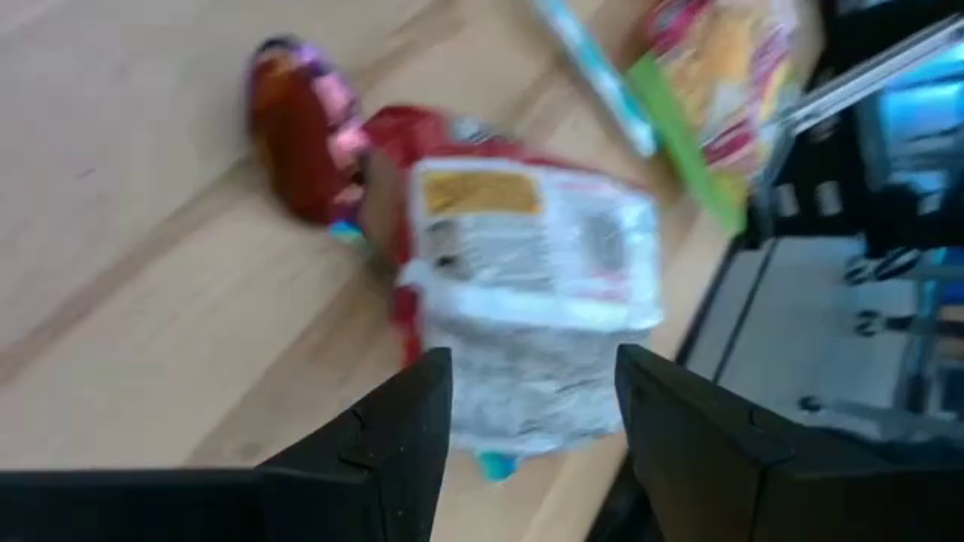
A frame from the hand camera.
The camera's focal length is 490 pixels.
Question: Would swinging the camera left bring the wrapped candy seen at (302, 128) closer to the middle of the image?
Answer: yes

Question: If I push the wrapped candy seen at (302, 128) from its left side, will it move away from the centre or toward the centre of the photo?
Answer: toward the centre

